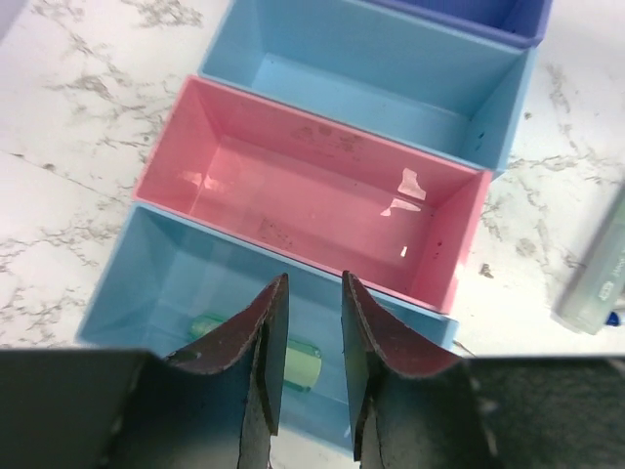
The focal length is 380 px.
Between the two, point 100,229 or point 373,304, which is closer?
point 373,304

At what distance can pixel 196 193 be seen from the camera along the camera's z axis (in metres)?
0.259

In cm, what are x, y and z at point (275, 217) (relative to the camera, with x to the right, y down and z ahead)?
(-2.8, -1.3, 25.9)

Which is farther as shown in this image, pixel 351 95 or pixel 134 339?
pixel 351 95

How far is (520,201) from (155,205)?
0.232 meters

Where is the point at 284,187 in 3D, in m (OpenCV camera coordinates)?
(-0.023, -0.033, 0.262)

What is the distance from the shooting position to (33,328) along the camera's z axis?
9.97 inches

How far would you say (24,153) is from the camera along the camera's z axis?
27.7cm

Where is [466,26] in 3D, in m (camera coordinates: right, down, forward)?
(0.080, -0.112, 0.203)

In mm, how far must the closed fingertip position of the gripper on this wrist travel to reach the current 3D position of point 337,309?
105

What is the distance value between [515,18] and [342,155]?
15.5 centimetres

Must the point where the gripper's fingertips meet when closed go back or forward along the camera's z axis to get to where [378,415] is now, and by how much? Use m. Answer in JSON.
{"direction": "back", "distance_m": 0.085}

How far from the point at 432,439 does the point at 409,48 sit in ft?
0.762

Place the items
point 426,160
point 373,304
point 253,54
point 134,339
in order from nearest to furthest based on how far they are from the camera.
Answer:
point 373,304 → point 426,160 → point 134,339 → point 253,54

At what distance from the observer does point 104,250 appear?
262 mm

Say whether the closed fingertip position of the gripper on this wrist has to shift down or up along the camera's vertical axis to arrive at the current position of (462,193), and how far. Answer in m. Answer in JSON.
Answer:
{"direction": "up", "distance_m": 0.041}

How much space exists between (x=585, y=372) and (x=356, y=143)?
0.183 metres

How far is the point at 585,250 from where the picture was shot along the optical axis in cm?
25.4

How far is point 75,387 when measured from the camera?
0.033 m

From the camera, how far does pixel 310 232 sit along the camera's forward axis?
257 millimetres

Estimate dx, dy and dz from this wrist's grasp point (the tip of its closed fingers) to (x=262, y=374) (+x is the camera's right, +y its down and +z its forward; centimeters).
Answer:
(-1.1, 1.2, -6.6)

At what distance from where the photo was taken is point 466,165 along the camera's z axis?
7.44 inches

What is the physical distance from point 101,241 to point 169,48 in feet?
0.506

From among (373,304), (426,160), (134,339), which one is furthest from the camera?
(134,339)

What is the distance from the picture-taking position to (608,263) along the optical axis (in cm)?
23.9

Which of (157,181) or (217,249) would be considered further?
(217,249)

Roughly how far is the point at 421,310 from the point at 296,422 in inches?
3.20
